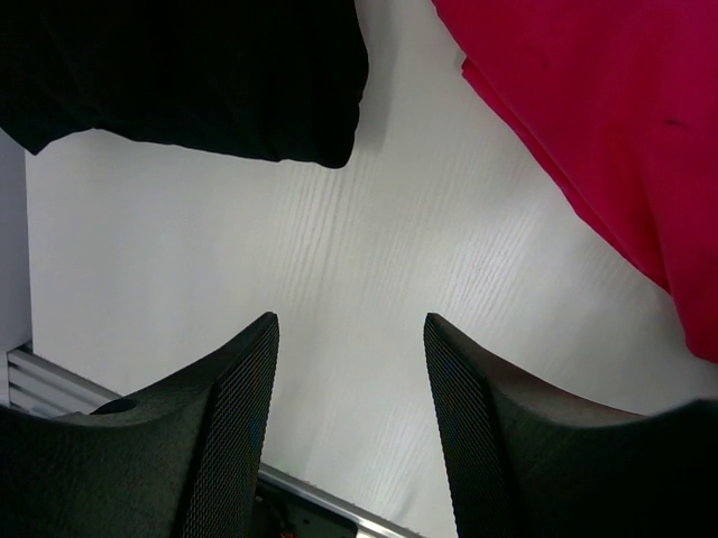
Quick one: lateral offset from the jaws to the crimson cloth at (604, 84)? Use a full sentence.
The arm's lateral step to align the jaws with the crimson cloth at (604, 84) is 12.5 centimeters right.
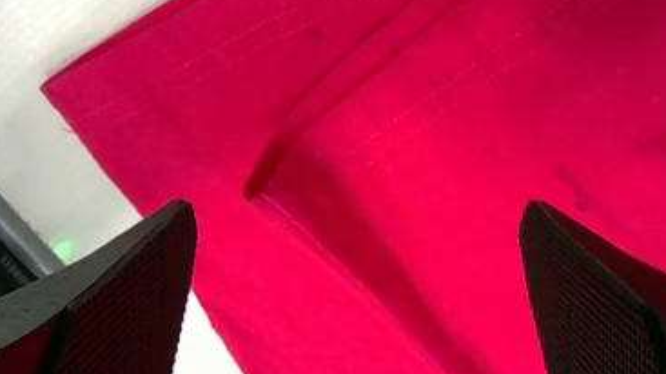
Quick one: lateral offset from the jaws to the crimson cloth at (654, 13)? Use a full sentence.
The arm's lateral step to align the jaws with the crimson cloth at (654, 13) is 7.0 centimeters right.
